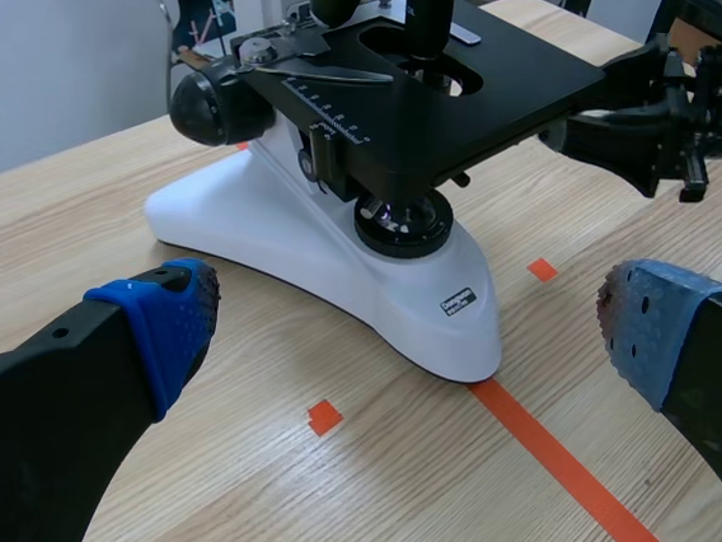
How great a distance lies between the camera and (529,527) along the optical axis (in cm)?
28.2

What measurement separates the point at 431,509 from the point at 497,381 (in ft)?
0.329

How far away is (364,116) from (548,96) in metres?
0.090

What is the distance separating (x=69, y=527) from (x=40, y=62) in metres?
1.407

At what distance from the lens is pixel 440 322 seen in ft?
1.022

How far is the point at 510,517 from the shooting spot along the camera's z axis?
28.6 centimetres

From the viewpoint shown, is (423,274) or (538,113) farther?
(423,274)

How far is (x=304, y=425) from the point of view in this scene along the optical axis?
32.2 centimetres

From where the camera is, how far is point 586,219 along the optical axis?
1.487 feet

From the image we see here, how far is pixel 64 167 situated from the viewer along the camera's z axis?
493mm

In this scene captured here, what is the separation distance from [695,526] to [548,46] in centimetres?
28.7

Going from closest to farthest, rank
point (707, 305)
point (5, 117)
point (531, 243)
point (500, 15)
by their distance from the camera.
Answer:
point (707, 305) → point (531, 243) → point (500, 15) → point (5, 117)

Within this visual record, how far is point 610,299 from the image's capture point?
11.3cm

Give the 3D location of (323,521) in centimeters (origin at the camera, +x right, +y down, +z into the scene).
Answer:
(-2.2, 14.5, 28.4)

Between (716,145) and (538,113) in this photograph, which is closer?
(538,113)

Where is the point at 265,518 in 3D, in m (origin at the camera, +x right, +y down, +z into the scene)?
(-0.056, 0.143, 0.285)

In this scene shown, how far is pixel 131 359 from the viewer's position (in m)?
0.089

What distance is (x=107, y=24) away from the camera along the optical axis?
1.244m

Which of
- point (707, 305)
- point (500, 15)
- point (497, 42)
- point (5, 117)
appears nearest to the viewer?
point (707, 305)

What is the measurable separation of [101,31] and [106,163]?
0.967 m

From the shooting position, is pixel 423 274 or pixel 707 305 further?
pixel 423 274

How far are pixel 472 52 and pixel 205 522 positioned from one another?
0.301 meters

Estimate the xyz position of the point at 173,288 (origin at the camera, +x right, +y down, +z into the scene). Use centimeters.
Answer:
(-3.8, 0.3, 10.1)
